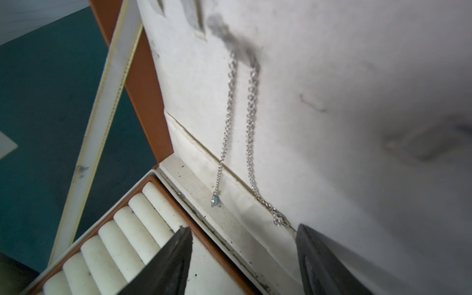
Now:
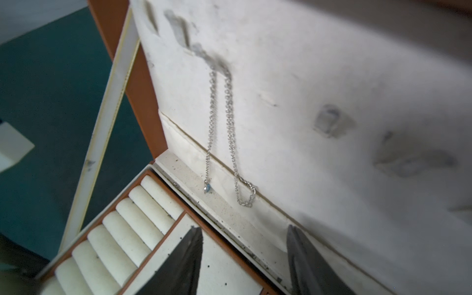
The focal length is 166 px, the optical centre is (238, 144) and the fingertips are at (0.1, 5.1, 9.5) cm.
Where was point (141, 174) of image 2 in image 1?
[143, 180]
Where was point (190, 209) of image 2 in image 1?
[195, 225]
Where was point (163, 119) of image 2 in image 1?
[169, 120]
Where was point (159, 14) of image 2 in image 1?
out of view
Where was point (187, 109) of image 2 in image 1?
[197, 110]
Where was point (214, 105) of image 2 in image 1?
[232, 107]
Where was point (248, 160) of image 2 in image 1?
[270, 177]
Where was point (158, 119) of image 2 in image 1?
[164, 119]
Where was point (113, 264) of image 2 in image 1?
[105, 284]
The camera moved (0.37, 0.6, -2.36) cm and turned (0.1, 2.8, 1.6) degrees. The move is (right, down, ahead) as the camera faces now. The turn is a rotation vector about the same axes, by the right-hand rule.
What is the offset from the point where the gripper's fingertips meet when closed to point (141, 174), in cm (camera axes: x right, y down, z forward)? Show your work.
Match in image 1: (143, 180)
Lens distortion: small
Without the rotation = (143, 180) rotated by (-0.1, -2.8, -1.6) degrees = (133, 184)
Shift in y = 184 - 174 = 10 px
Pixels from centre = 184 - 144 = 40 px
Depth = (focal length * move down - pixels from centre * move ahead) / shift = (166 * 0.6 - 40 * (-2.36)) / 10 = (99.6 - (-94.4)) / 10 = 194 / 10 = 19.4 cm
Right of the camera: about -11.4 cm
Down from the camera: about 3.3 cm
Offset = (right, down, depth) - fingertips = (-11.4, 3.3, 19.4) - (0.1, 5.1, 9.5) = (-11.5, -1.8, 9.9) cm
Between the fingers? no
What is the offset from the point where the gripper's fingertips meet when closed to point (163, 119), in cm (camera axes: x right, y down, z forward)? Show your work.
Match in image 1: (169, 120)
Lens distortion: small
Without the rotation = (169, 120) rotated by (-0.1, -2.8, -1.6) degrees = (159, 122)
Shift in x = 159 - 163 = -4 px, too small to triangulate
Estimated depth: about 15.6 cm
Right of the camera: about -7.1 cm
Down from the camera: about -2.2 cm
Offset = (right, down, depth) - fingertips = (-7.1, -2.2, 15.6) - (0.1, 5.1, 9.5) = (-7.2, -7.3, 6.1) cm
Between the fingers? no
